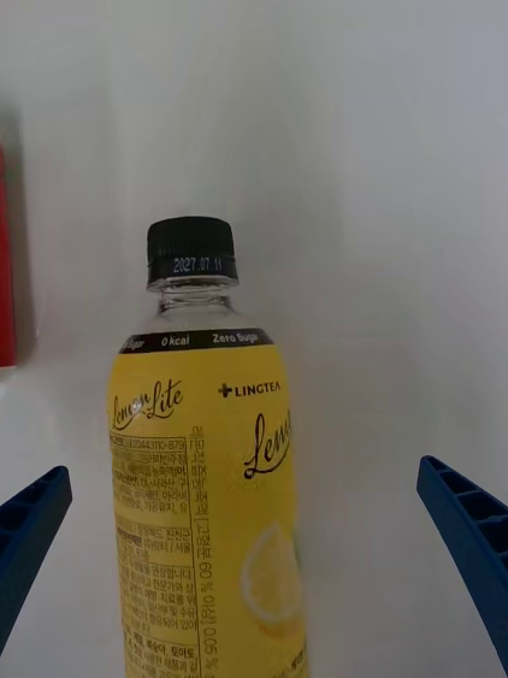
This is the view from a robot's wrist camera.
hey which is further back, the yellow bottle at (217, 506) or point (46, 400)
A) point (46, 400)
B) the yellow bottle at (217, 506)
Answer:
A)
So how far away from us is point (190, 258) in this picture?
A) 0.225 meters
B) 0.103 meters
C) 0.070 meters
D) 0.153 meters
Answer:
D)
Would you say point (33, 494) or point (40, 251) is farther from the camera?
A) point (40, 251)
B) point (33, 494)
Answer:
A)
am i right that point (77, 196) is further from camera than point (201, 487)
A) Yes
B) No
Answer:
A)
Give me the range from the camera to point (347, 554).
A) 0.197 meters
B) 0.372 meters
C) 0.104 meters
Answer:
A)
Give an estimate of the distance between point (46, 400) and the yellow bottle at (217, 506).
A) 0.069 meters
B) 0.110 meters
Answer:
B)
